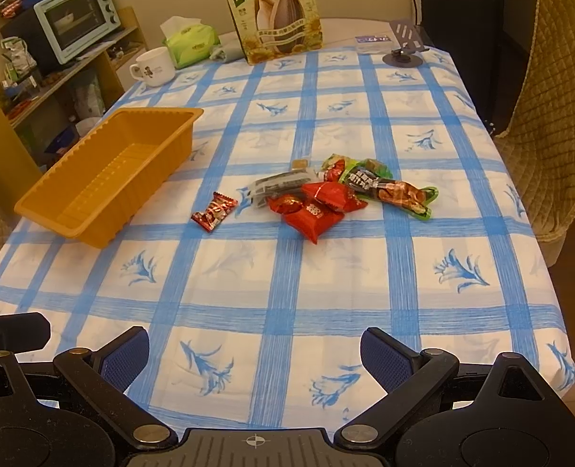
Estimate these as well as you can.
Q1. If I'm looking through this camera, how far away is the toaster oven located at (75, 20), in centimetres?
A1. 108.8 centimetres

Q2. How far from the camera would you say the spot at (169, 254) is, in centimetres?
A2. 39.9 centimetres

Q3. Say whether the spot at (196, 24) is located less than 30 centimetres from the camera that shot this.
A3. no

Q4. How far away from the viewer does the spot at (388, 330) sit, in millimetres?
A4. 300 millimetres

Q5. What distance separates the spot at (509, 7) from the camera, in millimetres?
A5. 2180 millimetres

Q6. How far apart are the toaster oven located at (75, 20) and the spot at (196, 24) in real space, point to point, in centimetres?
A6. 75.4 centimetres

